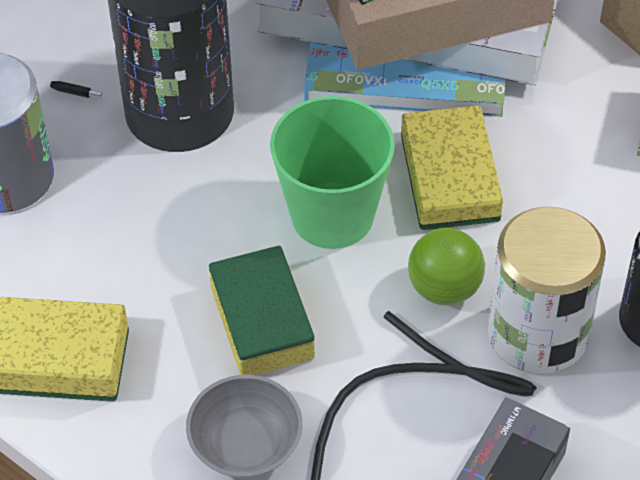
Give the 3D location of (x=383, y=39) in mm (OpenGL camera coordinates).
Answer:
(49, 154, -1393)

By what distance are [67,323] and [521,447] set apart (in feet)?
1.10

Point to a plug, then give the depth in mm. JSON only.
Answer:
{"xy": [75, 89], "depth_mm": 1460}

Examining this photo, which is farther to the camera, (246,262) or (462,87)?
(462,87)

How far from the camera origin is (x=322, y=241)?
136.6 centimetres

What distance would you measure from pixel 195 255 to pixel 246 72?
0.611 ft

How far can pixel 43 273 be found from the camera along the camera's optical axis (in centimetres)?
136.4

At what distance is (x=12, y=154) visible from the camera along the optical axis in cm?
134.1

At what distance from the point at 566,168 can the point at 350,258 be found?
0.19 meters

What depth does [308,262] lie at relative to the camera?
4.487 ft

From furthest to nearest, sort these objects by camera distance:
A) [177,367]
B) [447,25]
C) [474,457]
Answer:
1. [447,25]
2. [177,367]
3. [474,457]

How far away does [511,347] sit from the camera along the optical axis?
4.231 feet

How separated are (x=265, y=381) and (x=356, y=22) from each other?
0.946 feet

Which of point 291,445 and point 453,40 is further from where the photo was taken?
point 453,40

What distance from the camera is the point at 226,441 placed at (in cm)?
127.3

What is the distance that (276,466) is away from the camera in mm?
1237

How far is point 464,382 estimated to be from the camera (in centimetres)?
130.4

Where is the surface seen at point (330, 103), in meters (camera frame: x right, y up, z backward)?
(0.008, 0.102, -1.351)
